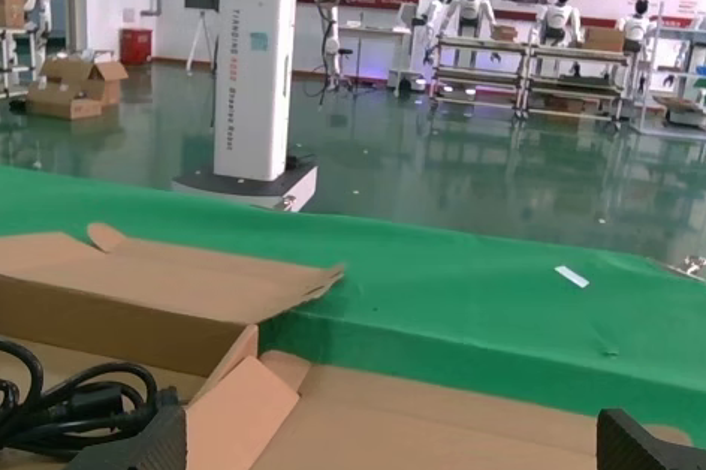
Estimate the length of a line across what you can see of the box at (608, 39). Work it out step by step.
Actual span ≈ 34.0 cm
Opposite edges: (585, 39), (622, 39)
Span in pixels = 622 − 585 = 37 px
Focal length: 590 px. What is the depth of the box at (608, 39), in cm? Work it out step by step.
Depth = focal length × actual span / span in pixels = 590 × 34.0 / 37 = 542.2 cm
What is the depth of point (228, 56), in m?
2.505
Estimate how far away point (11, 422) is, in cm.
34.8
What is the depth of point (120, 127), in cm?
439.1
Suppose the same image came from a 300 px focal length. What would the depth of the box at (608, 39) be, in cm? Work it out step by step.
Depth = focal length × actual span / span in pixels = 300 × 34.0 / 37 = 275.7 cm
